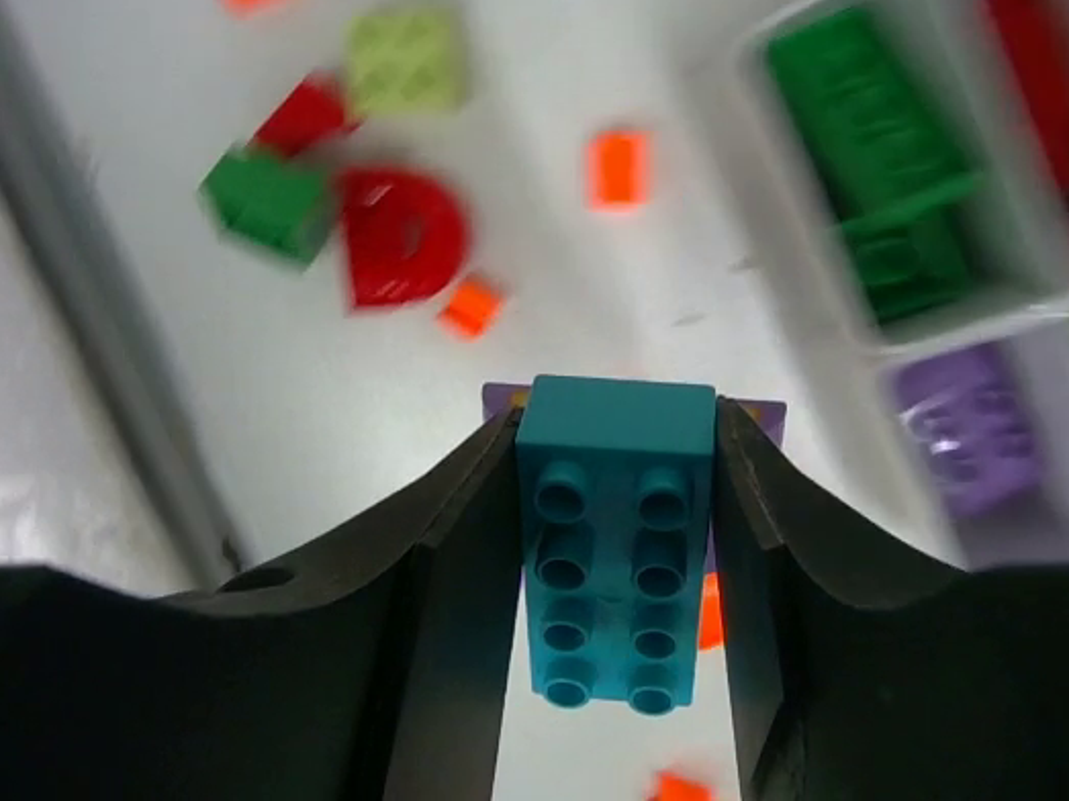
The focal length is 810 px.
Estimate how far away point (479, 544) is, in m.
0.099
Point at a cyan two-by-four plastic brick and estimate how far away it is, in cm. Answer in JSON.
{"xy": [616, 454], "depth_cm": 12.6}
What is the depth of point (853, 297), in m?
0.226
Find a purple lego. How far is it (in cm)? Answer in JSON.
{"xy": [961, 411], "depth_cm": 24.8}
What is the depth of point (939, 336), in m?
0.208
